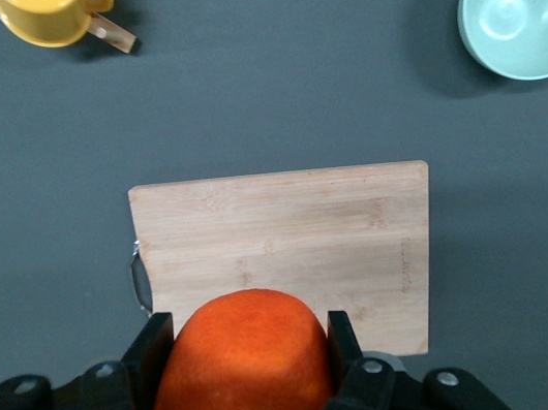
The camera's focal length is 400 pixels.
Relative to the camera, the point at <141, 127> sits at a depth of 17.3 in.
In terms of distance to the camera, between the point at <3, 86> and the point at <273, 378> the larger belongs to the point at <3, 86>.
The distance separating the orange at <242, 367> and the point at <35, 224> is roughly 17.6 in.
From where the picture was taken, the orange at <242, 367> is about 4.7 in away.
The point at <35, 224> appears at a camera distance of 18.6 in.
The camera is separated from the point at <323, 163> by 17.6 in.
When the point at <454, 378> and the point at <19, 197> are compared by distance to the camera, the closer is the point at <454, 378>.
